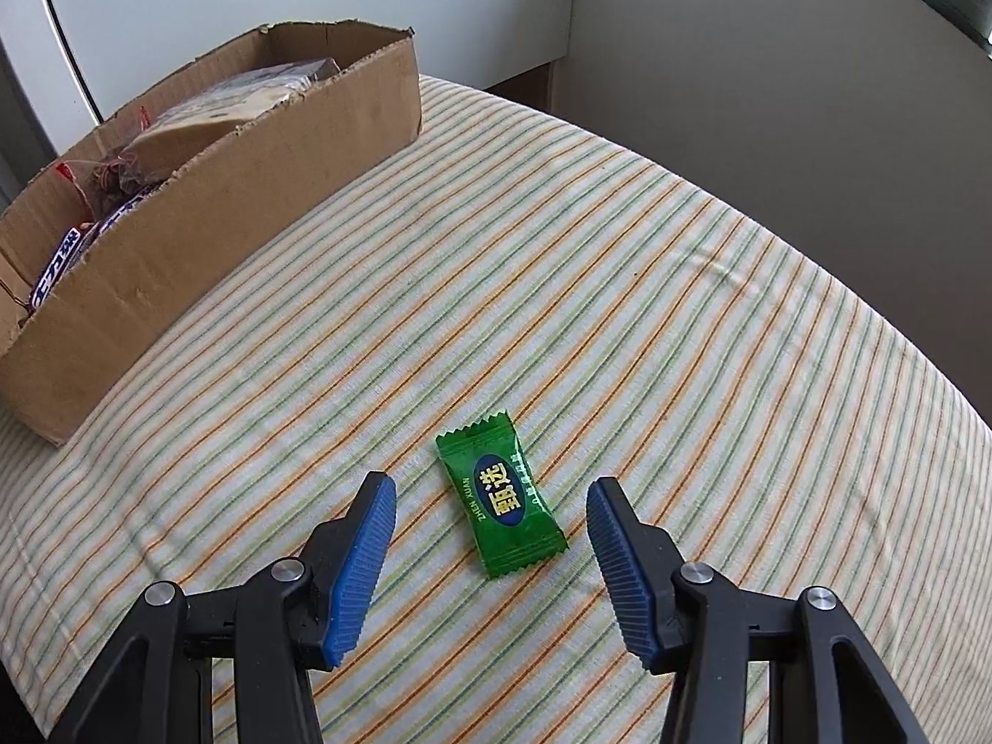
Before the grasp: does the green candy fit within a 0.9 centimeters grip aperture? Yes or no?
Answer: no
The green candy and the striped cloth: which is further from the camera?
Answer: The striped cloth, by depth.
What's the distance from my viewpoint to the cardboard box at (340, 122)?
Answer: About 16.8 centimeters from the camera.
